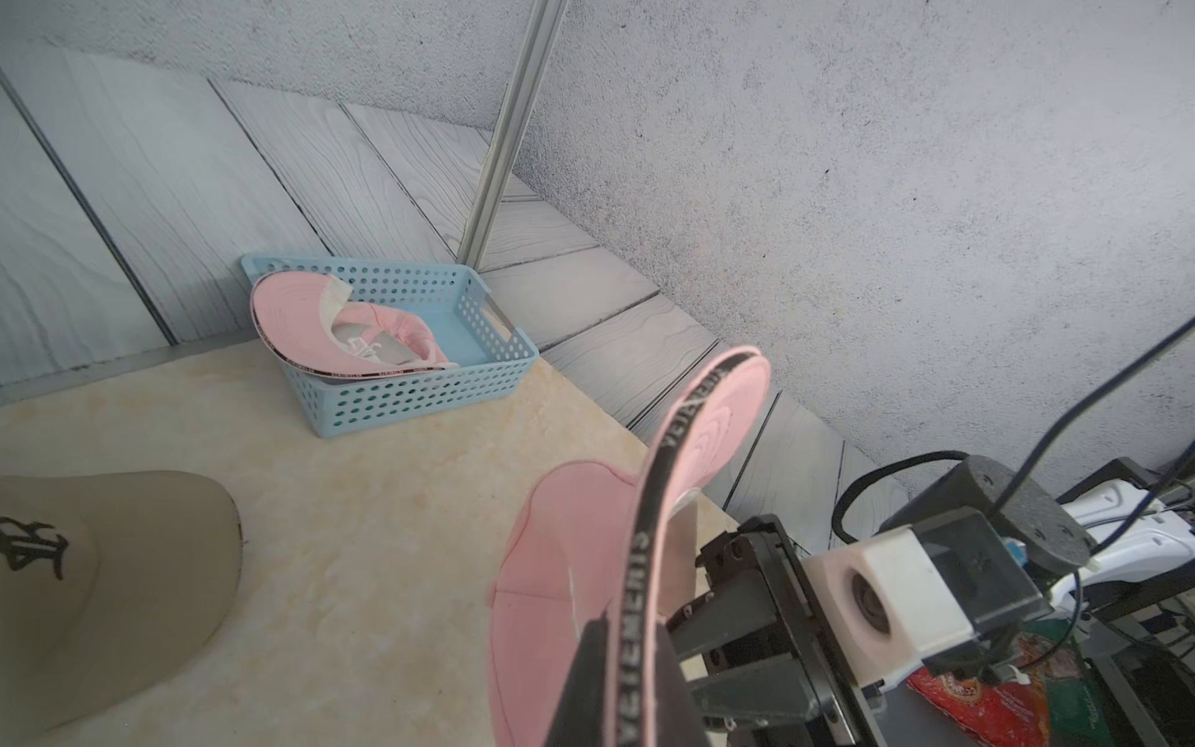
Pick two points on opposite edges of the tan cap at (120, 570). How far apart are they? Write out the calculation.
Actual size ≈ 16.1 cm
Edge pixels: (120, 474), (120, 700)
Size in the image = 700 - 474 = 226 px
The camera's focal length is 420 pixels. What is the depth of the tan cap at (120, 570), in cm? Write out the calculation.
Distance from the camera = focal length × actual size / size in the image = 420 × 16.1 / 226 = 29.9 cm
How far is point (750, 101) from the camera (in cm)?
57.2
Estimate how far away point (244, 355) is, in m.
0.466
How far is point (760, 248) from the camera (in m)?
0.632
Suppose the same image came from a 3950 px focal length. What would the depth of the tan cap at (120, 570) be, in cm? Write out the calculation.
Distance from the camera = focal length × actual size / size in the image = 3950 × 16.1 / 226 = 281.4 cm
